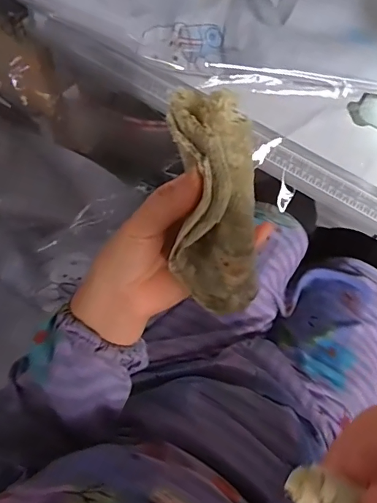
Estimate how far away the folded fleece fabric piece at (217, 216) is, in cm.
28.5
